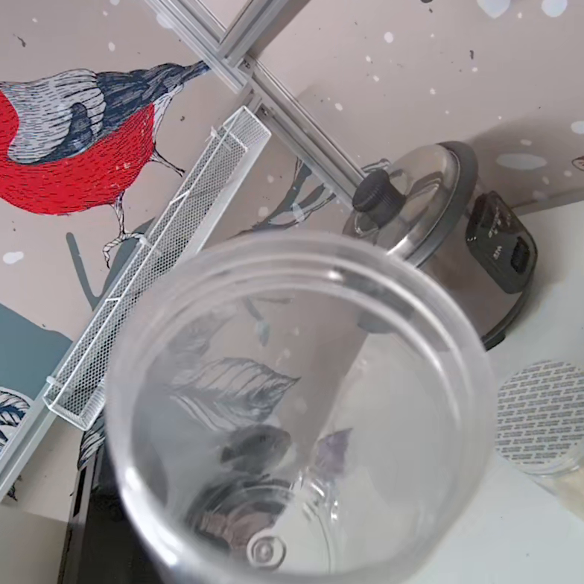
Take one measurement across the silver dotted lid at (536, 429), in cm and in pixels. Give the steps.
Actual size ~ 8.1 cm
Endpoints: (513, 463), (579, 368)
Size in the image = sqrt((579 - 513)**2 + (463 - 368)**2) = 116 px
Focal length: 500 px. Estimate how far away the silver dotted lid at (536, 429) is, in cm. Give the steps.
Depth = focal length * actual size / size in the image = 500 * 8.1 / 116 = 34.9 cm
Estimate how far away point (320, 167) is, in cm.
85.6
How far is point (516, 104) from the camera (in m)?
0.618
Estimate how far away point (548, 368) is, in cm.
38.8
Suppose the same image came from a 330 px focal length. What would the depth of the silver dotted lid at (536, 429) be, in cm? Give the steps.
Depth = focal length * actual size / size in the image = 330 * 8.1 / 116 = 23.0 cm
